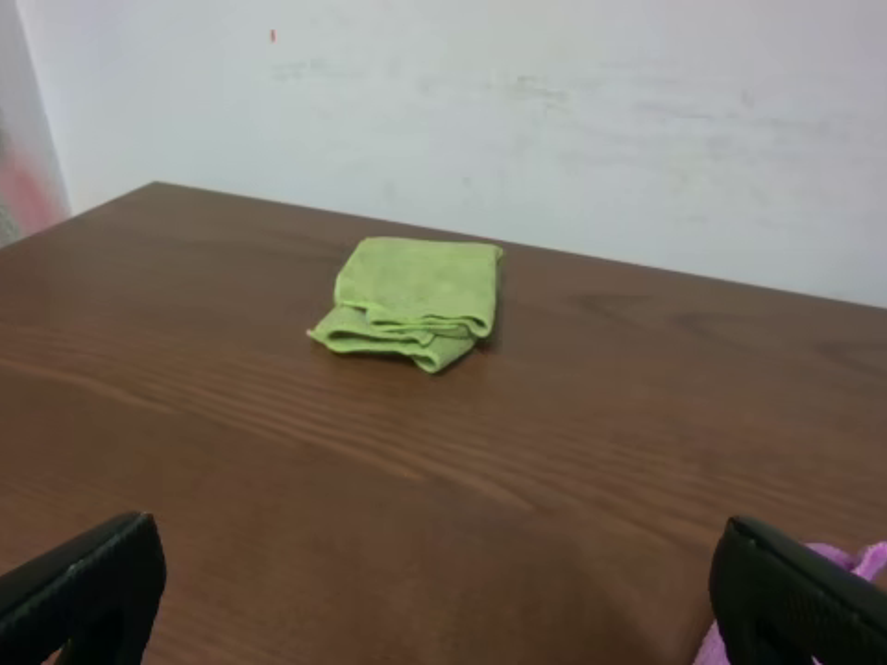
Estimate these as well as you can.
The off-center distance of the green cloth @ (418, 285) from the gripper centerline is 12 mm left.
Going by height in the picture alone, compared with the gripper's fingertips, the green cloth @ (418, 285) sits higher.
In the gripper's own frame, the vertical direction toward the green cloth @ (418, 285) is down.
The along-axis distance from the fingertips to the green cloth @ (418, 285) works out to 352 mm.
